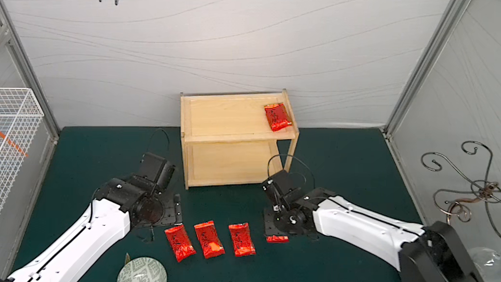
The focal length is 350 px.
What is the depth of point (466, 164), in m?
0.727
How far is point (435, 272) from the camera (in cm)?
47.0
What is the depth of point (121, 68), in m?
1.077
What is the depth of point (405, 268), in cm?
47.8
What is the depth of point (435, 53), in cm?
101.5
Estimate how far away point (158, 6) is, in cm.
92.9
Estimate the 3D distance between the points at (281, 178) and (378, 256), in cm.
24.8
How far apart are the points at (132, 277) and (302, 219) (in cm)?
46.1
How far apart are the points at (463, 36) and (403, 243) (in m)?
0.734
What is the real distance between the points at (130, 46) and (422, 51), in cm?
86.2
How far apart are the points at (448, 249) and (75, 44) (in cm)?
99.7
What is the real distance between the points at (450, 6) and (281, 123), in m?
0.537
